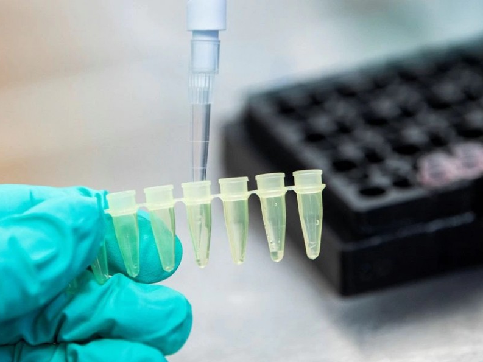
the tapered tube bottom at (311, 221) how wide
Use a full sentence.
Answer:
Side to side, the width of the tapered tube bottom at (311, 221) is about 0.5 cm.
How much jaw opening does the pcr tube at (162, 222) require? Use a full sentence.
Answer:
The real width of the pcr tube at (162, 222) is roughly 0.6 cm.
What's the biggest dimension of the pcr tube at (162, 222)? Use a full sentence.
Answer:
The maximum extent of the pcr tube at (162, 222) is roughly 2.1 cm.
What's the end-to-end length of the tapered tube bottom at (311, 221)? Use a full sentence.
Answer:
Based on the photo, the length of the tapered tube bottom at (311, 221) is estimated at 1.6 cm.
